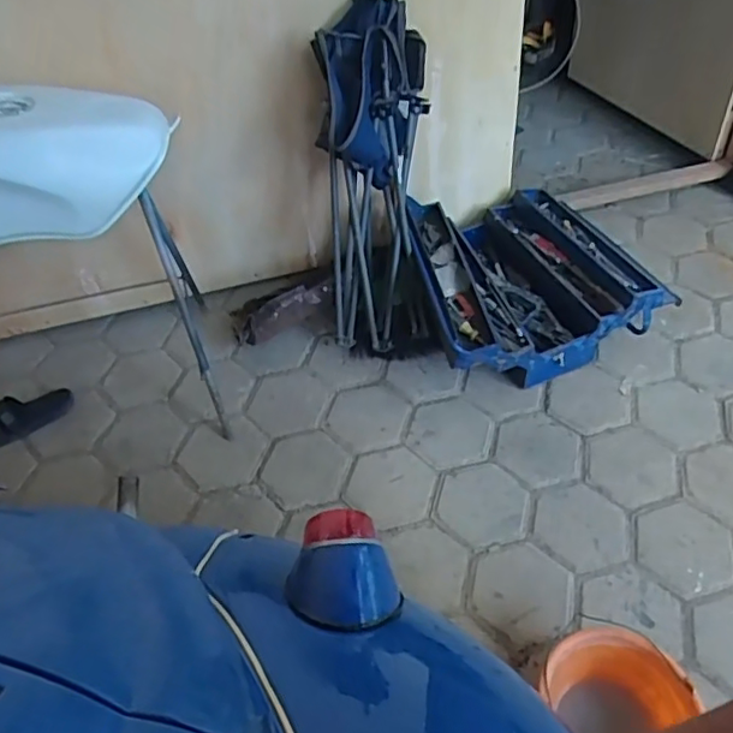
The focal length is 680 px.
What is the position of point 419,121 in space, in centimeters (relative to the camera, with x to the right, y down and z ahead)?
(12.5, -57.0, 157.4)

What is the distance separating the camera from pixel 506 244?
1.846 metres

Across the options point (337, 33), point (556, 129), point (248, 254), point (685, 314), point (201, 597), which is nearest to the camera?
point (201, 597)

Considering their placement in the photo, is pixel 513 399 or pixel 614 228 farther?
pixel 614 228

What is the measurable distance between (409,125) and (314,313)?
20.26 inches

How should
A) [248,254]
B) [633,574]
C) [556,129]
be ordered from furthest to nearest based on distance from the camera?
[556,129]
[248,254]
[633,574]

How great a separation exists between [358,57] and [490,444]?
892 mm

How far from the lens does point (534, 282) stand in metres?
1.767

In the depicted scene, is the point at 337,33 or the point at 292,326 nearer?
the point at 337,33

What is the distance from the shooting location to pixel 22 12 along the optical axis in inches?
58.64

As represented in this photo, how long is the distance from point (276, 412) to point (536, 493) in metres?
0.629

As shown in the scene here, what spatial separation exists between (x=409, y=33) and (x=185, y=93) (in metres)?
0.547

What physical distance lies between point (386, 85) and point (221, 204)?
1.933ft

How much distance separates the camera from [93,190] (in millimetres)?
1316

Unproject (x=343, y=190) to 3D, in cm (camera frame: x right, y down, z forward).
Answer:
(-5.5, -41.4, 159.3)

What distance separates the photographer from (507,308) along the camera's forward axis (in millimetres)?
1659

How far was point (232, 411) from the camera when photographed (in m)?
1.620

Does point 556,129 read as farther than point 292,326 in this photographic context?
Yes

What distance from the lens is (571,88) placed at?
102.13 inches

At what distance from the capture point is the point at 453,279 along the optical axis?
1.647m

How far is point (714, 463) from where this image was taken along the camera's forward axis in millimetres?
1458

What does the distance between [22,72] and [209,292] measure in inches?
26.96

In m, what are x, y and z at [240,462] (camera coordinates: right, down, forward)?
(-0.283, 0.216, 1.533)
